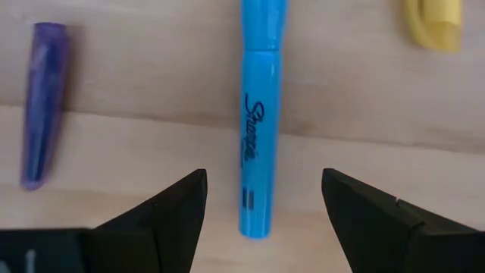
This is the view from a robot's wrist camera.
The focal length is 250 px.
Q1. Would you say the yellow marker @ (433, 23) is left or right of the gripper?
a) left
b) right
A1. b) right

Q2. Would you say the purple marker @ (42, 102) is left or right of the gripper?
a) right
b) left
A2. b) left

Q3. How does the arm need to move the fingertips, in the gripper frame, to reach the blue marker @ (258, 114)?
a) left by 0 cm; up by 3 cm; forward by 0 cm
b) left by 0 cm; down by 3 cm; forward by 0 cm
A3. a) left by 0 cm; up by 3 cm; forward by 0 cm

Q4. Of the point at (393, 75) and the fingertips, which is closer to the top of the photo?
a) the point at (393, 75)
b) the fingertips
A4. a) the point at (393, 75)

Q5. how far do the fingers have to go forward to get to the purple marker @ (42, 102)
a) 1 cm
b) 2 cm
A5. a) 1 cm

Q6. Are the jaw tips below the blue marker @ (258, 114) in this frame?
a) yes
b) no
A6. a) yes

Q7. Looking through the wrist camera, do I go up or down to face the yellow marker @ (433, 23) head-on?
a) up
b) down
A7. a) up

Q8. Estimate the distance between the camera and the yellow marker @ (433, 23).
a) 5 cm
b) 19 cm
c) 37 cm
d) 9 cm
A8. d) 9 cm

